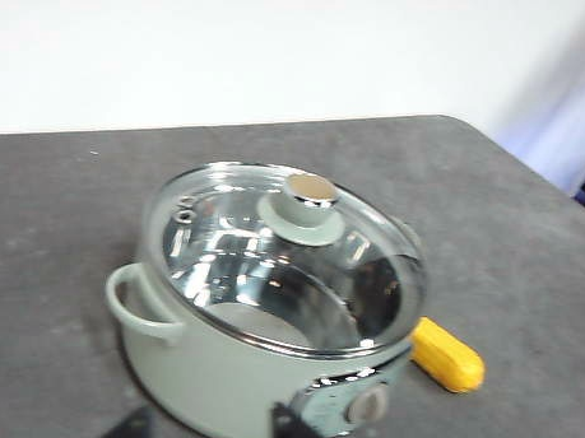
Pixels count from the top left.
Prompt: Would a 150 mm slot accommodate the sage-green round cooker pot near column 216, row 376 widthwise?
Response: No

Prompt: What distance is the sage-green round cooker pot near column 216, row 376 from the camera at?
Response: Roughly 41.3 cm.

